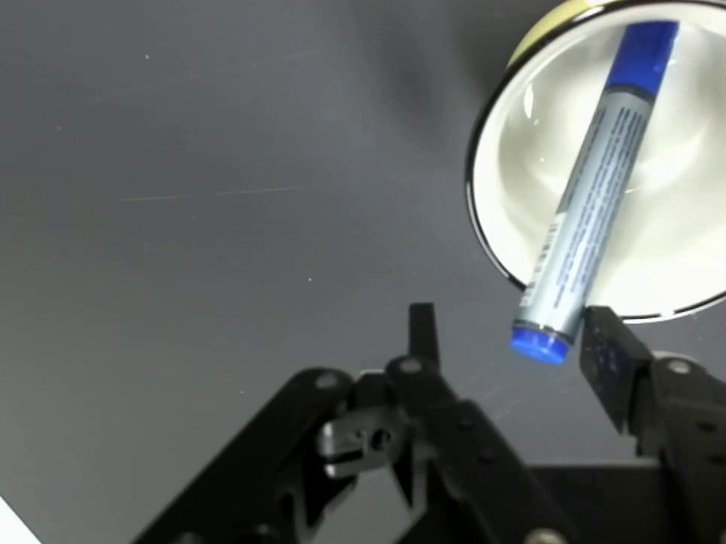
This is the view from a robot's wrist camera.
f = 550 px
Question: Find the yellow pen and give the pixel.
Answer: Yellow pen not found

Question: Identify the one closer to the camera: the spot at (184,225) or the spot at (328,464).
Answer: The spot at (328,464)

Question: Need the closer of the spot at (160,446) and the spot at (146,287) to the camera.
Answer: The spot at (146,287)

